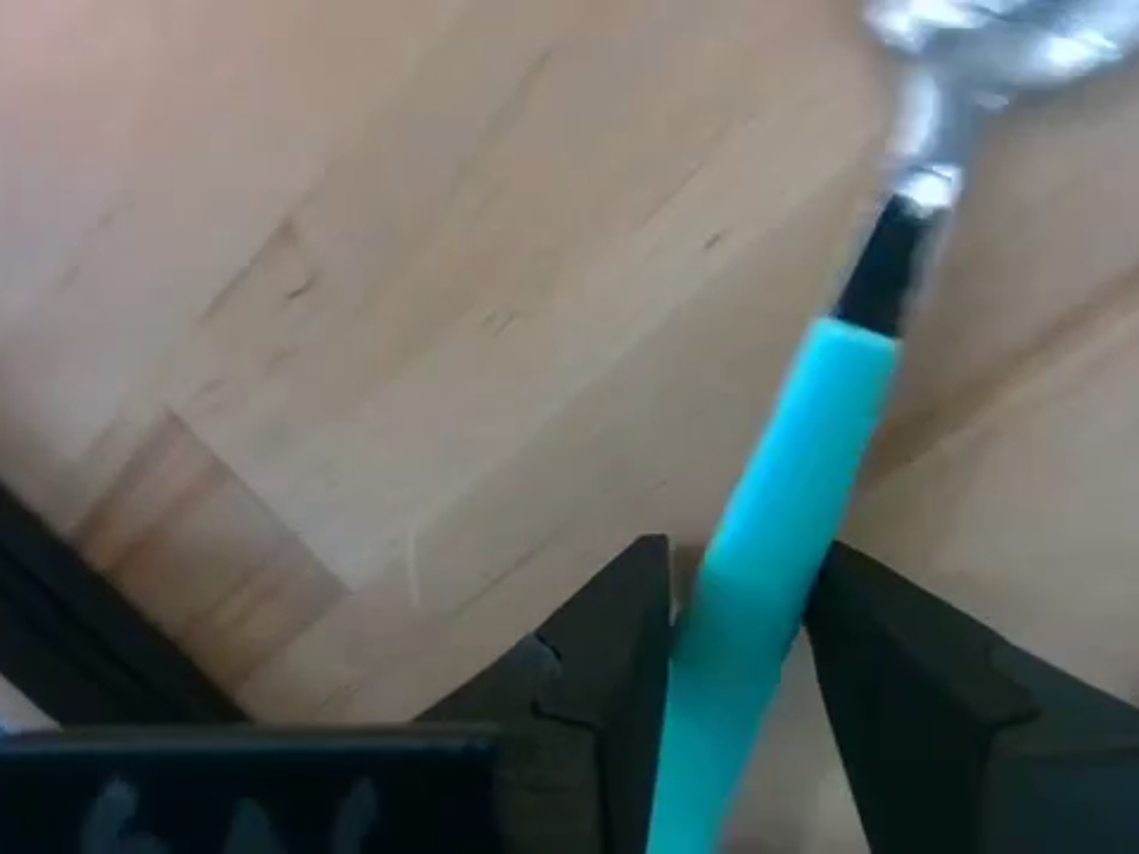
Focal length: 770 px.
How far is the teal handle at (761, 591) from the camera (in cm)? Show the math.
True size: about 1.3 cm
Opposite edges: (700, 568), (802, 607)
Size in pixels = sqrt((802 - 700)^2 + (607 - 568)^2) = 109 px
Distance from the camera = focal length * true size / size in pixels = 770 * 1.3 / 109 = 9.2 cm
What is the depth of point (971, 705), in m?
0.062
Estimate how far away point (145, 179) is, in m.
0.101
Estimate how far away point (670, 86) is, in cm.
8.6
